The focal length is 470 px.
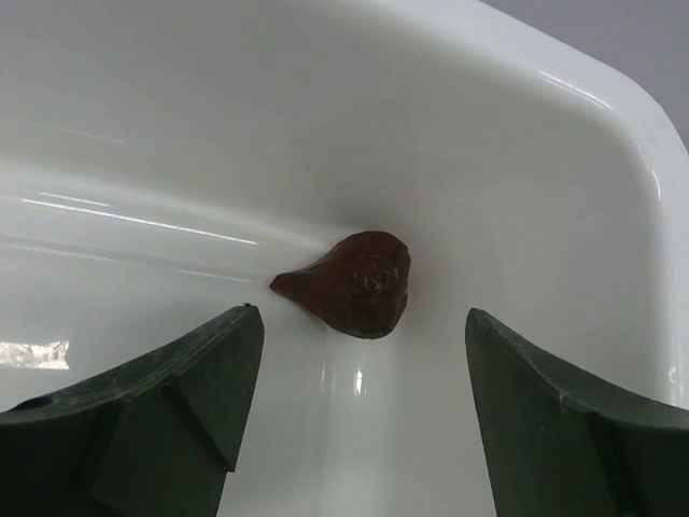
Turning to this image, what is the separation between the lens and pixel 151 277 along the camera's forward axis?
0.211m

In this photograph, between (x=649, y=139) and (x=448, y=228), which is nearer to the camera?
(x=649, y=139)

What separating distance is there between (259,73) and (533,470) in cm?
12.8

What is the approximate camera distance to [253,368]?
0.469 ft

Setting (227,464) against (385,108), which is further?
(385,108)

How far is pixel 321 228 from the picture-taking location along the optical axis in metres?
0.236

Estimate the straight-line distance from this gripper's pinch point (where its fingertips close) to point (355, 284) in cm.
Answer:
6.0

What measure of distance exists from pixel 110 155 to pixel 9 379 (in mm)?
96

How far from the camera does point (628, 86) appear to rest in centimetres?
13.2

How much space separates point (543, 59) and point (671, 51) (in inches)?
7.29

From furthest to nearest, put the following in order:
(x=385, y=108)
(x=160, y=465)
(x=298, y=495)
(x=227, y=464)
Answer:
(x=298, y=495), (x=385, y=108), (x=227, y=464), (x=160, y=465)

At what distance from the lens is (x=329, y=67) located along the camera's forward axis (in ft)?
0.441

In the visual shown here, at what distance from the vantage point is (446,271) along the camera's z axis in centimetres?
21.1

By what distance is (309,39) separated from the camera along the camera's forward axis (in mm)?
126

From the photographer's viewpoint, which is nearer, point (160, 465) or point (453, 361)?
point (160, 465)

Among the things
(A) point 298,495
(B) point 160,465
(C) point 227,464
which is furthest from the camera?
(A) point 298,495

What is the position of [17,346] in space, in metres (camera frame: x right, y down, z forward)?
(-0.127, 0.034, 0.189)

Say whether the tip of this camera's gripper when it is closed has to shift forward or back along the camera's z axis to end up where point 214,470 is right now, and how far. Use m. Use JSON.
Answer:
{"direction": "back", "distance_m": 0.037}

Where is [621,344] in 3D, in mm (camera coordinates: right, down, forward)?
(83, 26, 134)

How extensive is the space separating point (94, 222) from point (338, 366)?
129mm

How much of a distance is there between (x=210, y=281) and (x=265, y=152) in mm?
69

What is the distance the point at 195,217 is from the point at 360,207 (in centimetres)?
7.6

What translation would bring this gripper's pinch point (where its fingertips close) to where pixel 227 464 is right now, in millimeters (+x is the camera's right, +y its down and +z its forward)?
(-36, 35, -28)

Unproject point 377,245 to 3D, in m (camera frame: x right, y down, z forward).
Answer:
(0.016, -0.006, 0.217)

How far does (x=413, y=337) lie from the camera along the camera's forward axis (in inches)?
9.11

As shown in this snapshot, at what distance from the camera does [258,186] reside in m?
0.213

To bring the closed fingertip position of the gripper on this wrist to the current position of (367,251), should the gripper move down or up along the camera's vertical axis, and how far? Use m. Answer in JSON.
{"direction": "up", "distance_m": 0.021}
